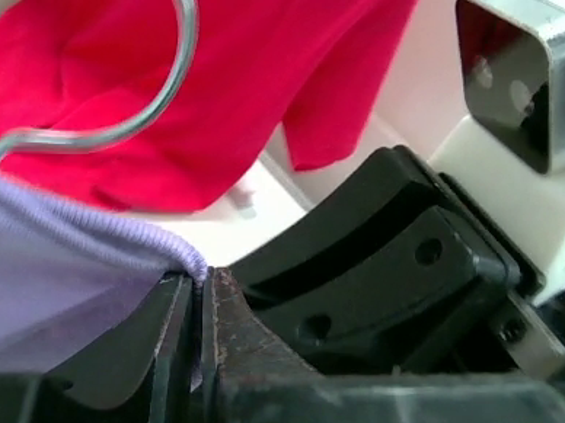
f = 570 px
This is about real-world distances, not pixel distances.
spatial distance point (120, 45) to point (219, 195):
23.0 cm
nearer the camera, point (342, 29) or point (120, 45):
point (342, 29)
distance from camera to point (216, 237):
68.6 cm
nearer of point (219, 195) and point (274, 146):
point (219, 195)
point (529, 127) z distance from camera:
14.9 cm
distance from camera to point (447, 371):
14.9 cm
